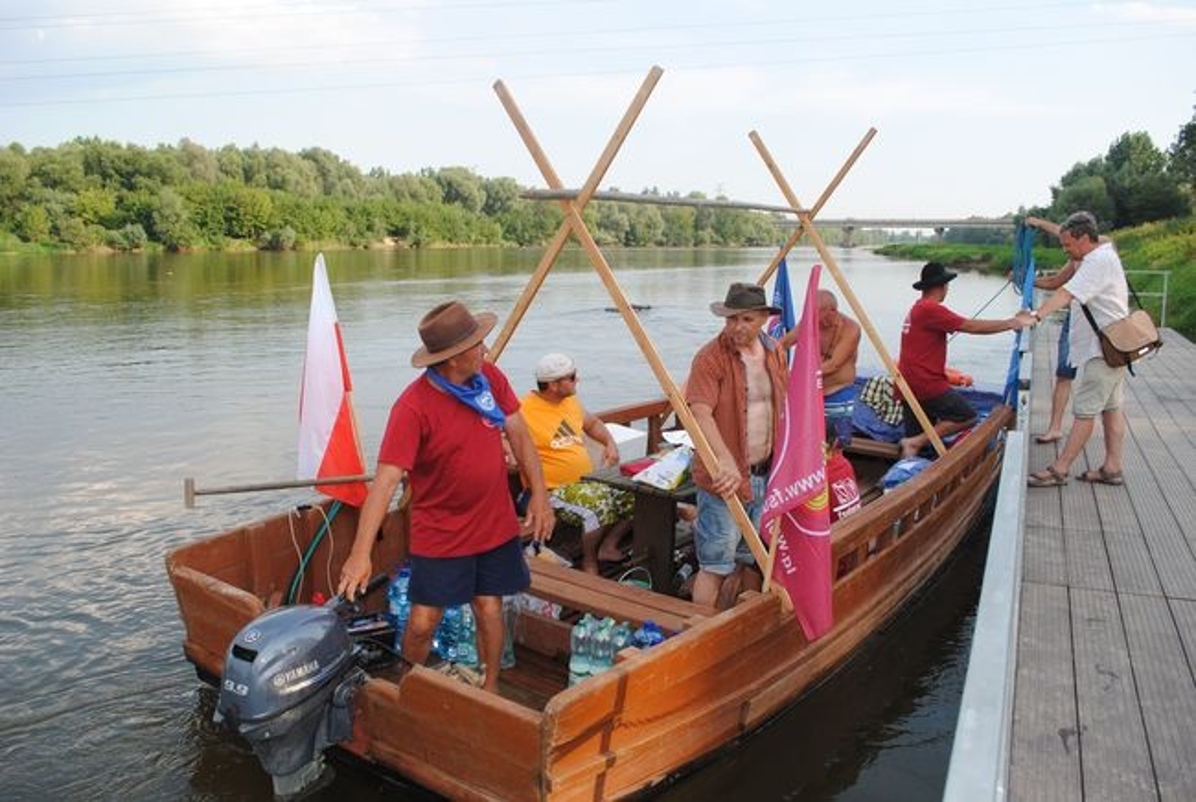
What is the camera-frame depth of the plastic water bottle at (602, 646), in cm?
460.2
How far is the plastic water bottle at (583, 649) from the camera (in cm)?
464.1
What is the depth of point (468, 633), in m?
4.965
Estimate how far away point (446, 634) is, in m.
4.988
